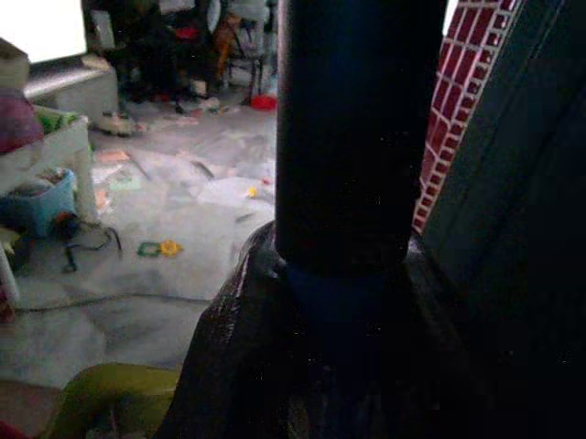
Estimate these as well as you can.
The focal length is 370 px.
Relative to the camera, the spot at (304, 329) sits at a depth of 68 mm.
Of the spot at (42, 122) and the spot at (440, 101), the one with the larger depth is the spot at (42, 122).
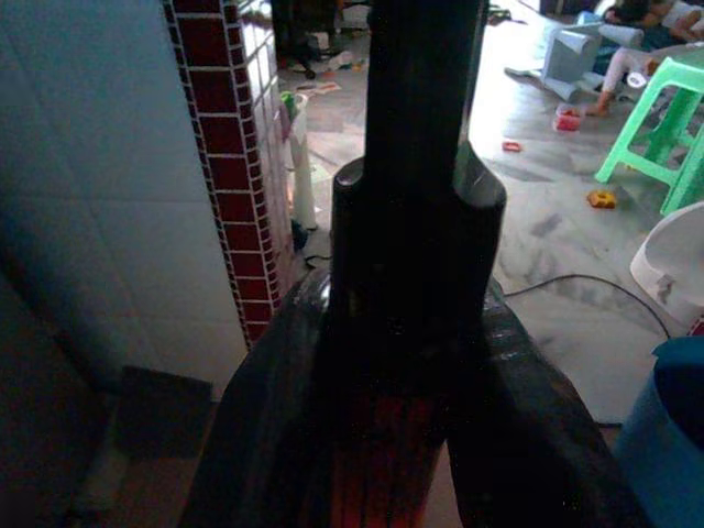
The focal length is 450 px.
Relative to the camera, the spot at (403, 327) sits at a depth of 66 mm.
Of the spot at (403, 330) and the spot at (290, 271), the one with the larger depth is the spot at (290, 271).
